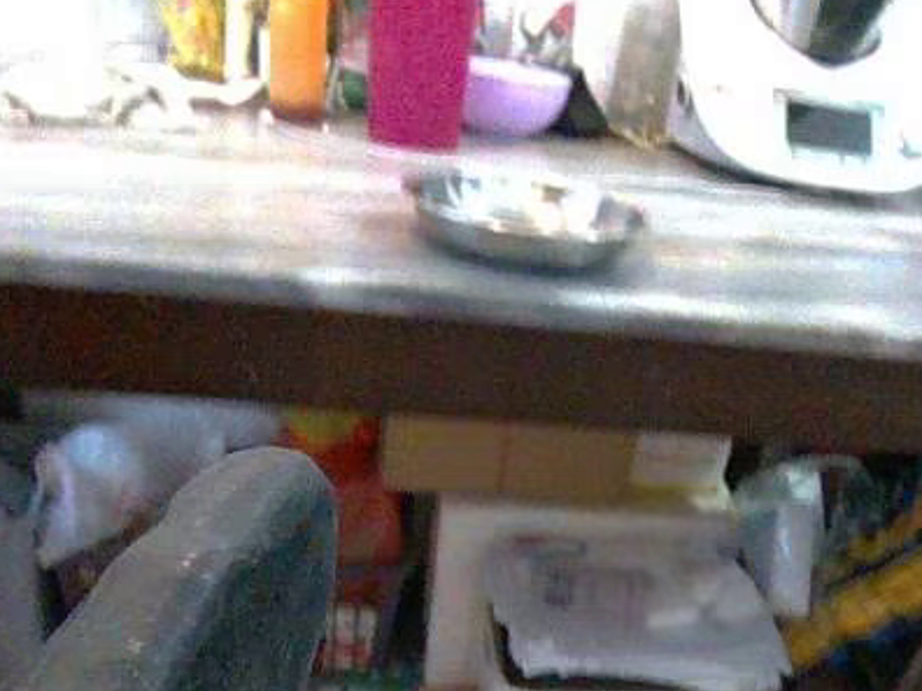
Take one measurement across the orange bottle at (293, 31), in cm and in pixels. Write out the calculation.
Actual size ≈ 4.9 cm
Edge pixels: (268, 31), (327, 31)
Size in pixels = 327 - 268 = 59 px
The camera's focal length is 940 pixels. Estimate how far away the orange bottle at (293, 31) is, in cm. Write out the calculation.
Distance from the camera = focal length × actual size / size in pixels = 940 × 4.9 / 59 = 78.1 cm
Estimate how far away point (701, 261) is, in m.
0.615
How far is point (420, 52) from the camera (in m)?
0.779
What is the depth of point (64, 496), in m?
1.009
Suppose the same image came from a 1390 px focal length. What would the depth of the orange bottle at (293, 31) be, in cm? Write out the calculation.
Distance from the camera = focal length × actual size / size in pixels = 1390 × 4.9 / 59 = 115.4 cm
